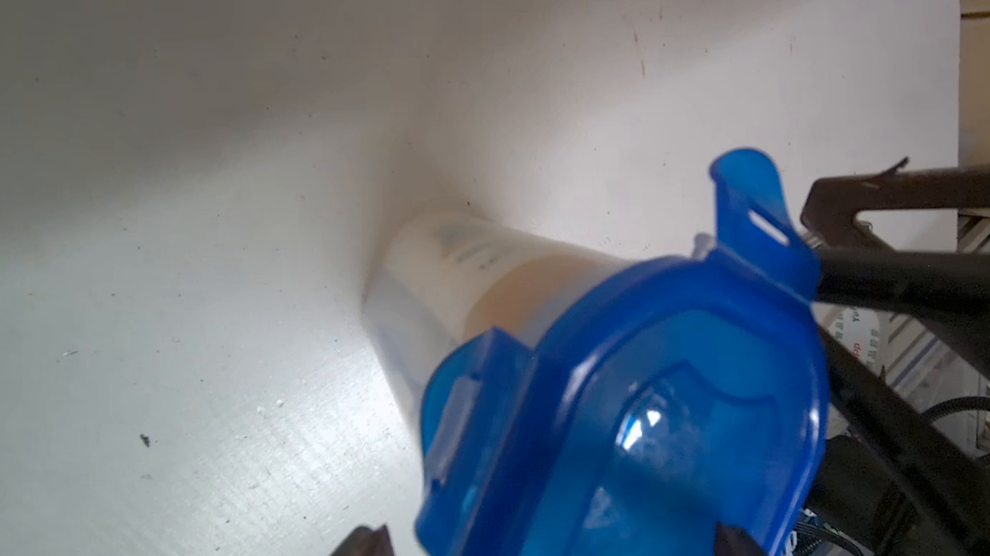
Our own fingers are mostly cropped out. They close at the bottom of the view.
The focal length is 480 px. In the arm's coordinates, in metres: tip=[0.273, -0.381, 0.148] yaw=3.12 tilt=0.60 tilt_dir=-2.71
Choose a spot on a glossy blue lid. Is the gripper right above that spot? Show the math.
Glossy blue lid: at (621, 446)
Going straight down, the gripper lands at: (548, 550)
Offset right in the picture ≈ 0.008 m
Offset up in the picture ≈ 0.024 m
Picture right, in the arm's axes = (cos(yaw), sin(yaw)) = (cos(3.12), sin(3.12)) = (-1.000, 0.022)
Picture up, in the arm's axes = (-sin(yaw), cos(yaw)) = (-0.022, -1.000)
Move = offset right × picture right + offset up × picture up = 0.008 × (-1.000, 0.022) + 0.024 × (-0.022, -1.000) = (-0.009, -0.024) m
Goal = tip + move = (0.273, -0.381) + (-0.009, -0.024) = (0.264, -0.405) m
Length of the move = √((-0.009)² + (-0.024)²) = 0.026 m
Lined up (within 0.02 m)? 0.026 ≥ 0.02, so no
